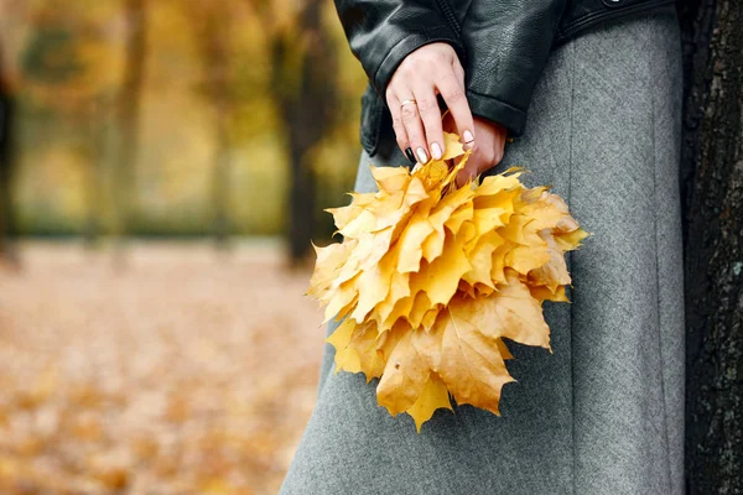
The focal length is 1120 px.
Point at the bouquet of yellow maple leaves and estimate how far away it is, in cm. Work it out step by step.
Location: (441, 281)
Opposite edges: (359, 370), (535, 187)
Size in the image = √((535 − 359)² + (370 − 187)²) = 254 px
Physical size ≈ 30.0 cm
Depth = focal length × physical size ÷ size in the image = 1120 × 30.0 ÷ 254 = 132.3 cm
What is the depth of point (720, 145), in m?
1.53
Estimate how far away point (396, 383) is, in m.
1.31
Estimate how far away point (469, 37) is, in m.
1.47
